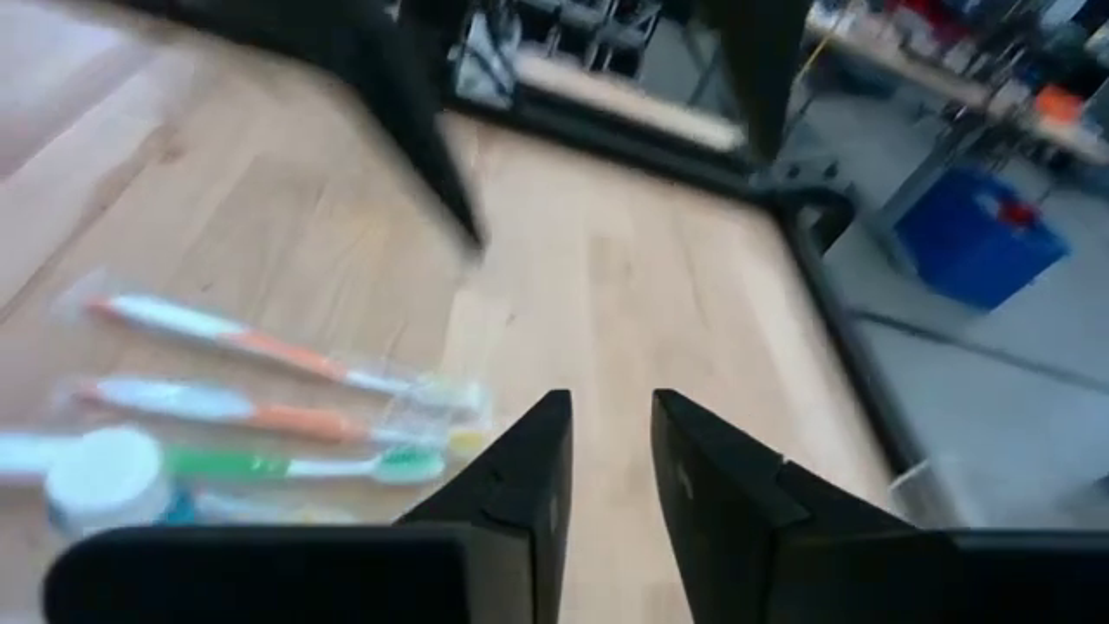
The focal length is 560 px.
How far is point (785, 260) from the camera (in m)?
0.516
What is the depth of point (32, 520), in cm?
19.6
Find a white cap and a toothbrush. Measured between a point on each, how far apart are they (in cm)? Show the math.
White cap: at (110, 491), depth ≈ 13.5 cm
Toothbrush: at (144, 311), depth ≈ 25.7 cm
Difference across the image ≈ 9.4 cm
Depth difference = 25.7 - 13.5 = 12.2 cm
Total distance = sqrt(difference across the image^2 + depth difference^2) = sqrt(9.4^2 + 12.2^2) = 15.4 cm
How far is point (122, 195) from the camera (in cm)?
30.4
